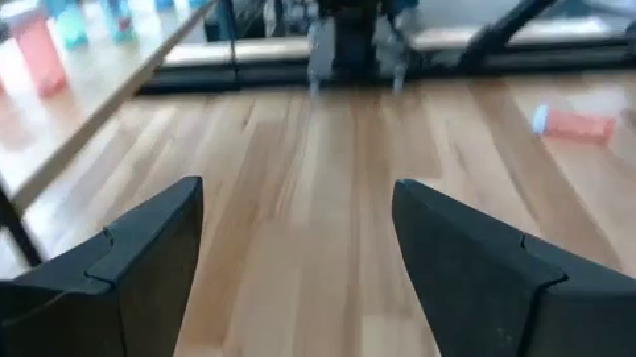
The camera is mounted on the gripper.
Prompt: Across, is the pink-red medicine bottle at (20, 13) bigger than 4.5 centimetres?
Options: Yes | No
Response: No

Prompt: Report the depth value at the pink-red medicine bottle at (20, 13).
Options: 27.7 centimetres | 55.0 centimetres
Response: 27.7 centimetres

